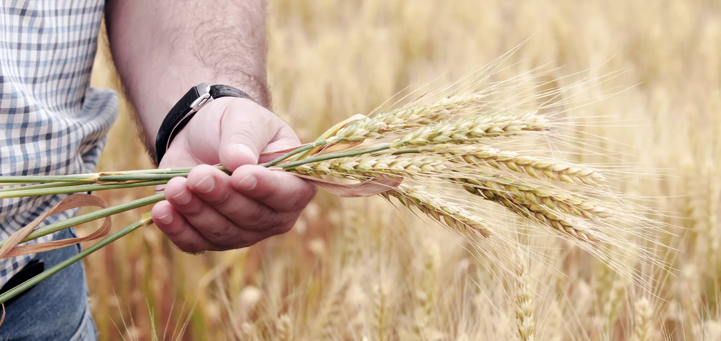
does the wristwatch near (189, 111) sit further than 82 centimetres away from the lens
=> no
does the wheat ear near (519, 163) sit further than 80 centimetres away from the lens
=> no
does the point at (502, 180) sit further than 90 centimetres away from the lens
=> no
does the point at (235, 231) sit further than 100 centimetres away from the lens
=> no
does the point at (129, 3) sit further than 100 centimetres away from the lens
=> no
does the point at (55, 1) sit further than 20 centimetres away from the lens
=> yes
